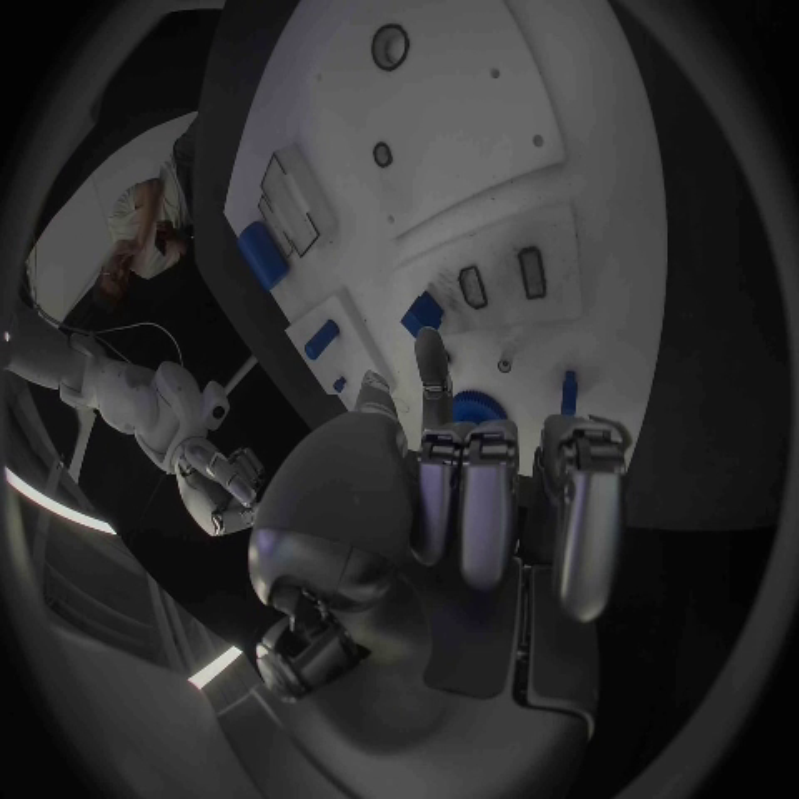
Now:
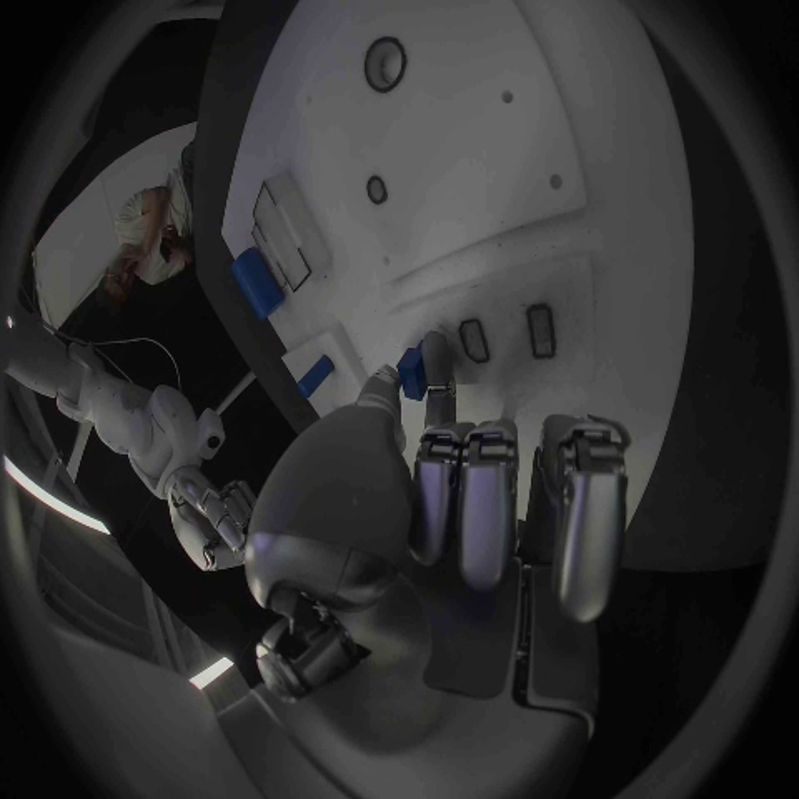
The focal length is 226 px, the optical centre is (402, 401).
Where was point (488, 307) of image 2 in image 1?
[484, 254]
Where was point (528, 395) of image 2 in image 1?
[524, 339]
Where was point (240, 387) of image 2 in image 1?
[240, 374]
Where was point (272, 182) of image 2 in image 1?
[281, 153]
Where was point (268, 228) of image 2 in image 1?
[276, 199]
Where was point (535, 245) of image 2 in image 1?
[523, 197]
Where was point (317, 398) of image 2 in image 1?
[321, 363]
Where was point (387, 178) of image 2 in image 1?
[391, 144]
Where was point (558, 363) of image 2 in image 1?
[549, 302]
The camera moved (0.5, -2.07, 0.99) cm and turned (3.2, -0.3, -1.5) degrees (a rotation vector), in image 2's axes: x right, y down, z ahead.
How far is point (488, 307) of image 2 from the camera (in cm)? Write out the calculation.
Same point in image 1: (484, 254)
Lens distortion: too large to triangulate
Estimated depth ≈ 10.5 cm
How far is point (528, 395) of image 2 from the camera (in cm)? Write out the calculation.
Same point in image 1: (524, 339)
Lens distortion: too large to triangulate
Estimated depth ≈ 13.1 cm
